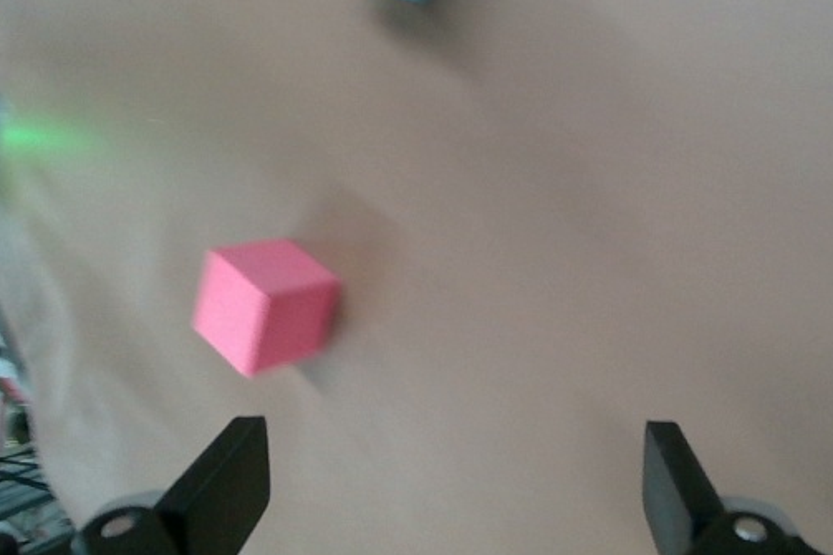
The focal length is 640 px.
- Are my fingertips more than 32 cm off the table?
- No
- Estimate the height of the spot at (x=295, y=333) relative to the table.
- 3.3 cm
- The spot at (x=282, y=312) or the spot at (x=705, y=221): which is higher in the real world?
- The spot at (x=282, y=312)
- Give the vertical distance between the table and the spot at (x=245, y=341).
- 6.4 cm
